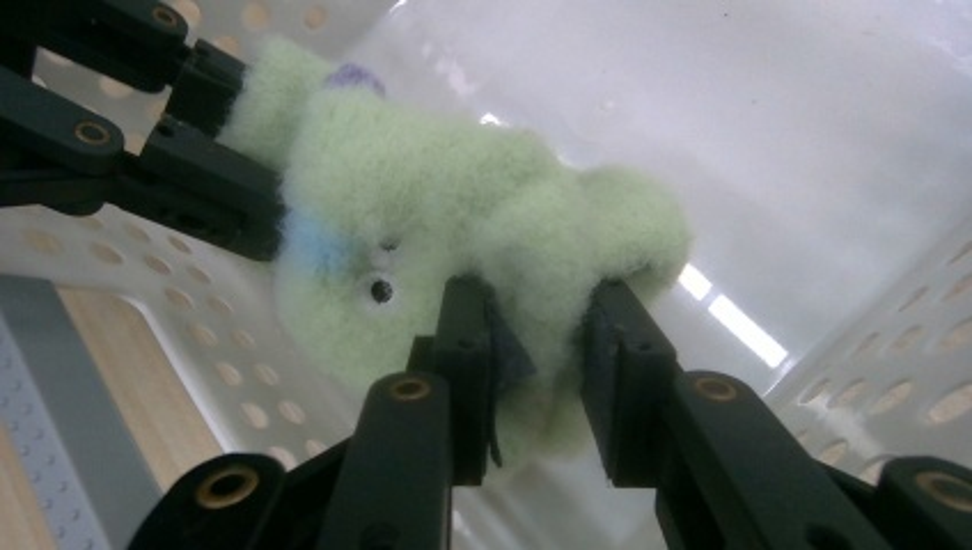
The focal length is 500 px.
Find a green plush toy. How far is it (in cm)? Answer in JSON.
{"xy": [429, 198], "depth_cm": 9.1}
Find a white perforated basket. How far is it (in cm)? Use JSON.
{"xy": [787, 106], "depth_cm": 15.0}
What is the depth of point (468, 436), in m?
0.072
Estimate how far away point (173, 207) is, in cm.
10.5
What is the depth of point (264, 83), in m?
0.112
